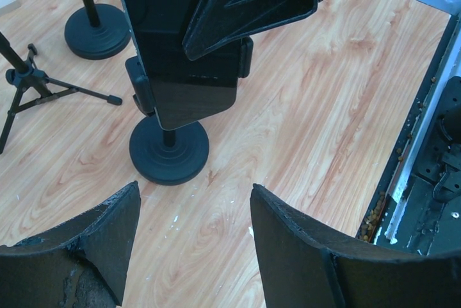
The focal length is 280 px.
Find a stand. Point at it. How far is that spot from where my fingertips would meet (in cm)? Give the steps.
Where the fingertips would meet: at (195, 189), depth ≈ 14.9 cm
Stand: at (169, 152), depth ≈ 38.1 cm
Ahead = object depth - fingertip depth = 38.1 - 14.9 = 23.2 cm
Right of the fingertips ≈ -3.7 cm
Down from the fingertips ≈ -2.3 cm
Distance = √(ahead² + right² + down²) = √(23.2² + (-3.7)² + (-2.3)²) = 23.6 cm
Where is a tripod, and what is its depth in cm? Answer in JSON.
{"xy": [25, 77], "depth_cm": 35.7}
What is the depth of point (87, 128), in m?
0.414
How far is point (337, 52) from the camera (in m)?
0.472
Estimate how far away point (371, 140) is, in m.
0.413
